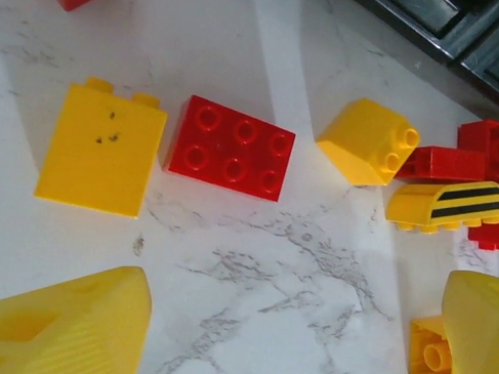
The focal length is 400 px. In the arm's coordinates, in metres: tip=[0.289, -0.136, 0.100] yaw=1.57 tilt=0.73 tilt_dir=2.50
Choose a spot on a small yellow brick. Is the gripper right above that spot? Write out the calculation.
Small yellow brick: pixel (432, 364)
Where the gripper would land: (198, 241)
Error right in the picture ≈ 0.121 m
Error up in the picture ≈ -0.069 m
Picture right, in the arm's axes = (cos(yaw), sin(yaw)) = (cos(1.57), sin(1.57)) = (0.001, 1.000)
Picture up, in the arm's axes = (-sin(yaw), cos(yaw)) = (-1.000, 0.001)
Move = error right * picture right + error up * picture up = 0.121 * (0.001, 1.000) + (-0.069) * (-1.000, 0.001) = (0.069, 0.121) m
New position = tip + move = (0.289, -0.136) + (0.069, 0.121) = (0.358, -0.015) m
Length of the move = sqrt(0.069^2 + 0.121^2) = 0.139 m
Lined up (within 0.02 m)? 0.139 >= 0.02, so no
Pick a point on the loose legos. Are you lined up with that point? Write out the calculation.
Loose legos: pixel (231, 149)
Where the gripper would land: (198, 241)
Error right in the picture ≈ 0.007 m
Error up in the picture ≈ 0.039 m
Picture right, in the arm's axes = (cos(yaw), sin(yaw)) = (cos(1.57), sin(1.57)) = (0.001, 1.000)
Picture up, in the arm's axes = (-sin(yaw), cos(yaw)) = (-1.000, 0.001)
Move = error right * picture right + error up * picture up = 0.007 * (0.001, 1.000) + 0.039 * (-1.000, 0.001) = (-0.039, 0.007) m
New position = tip + move = (0.289, -0.136) + (-0.039, 0.007) = (0.250, -0.129) m
Length of the move = sqrt((-0.039)^2 + 0.007^2) = 0.040 m
Lined up (within 0.02 m)? 0.040 >= 0.02, so no
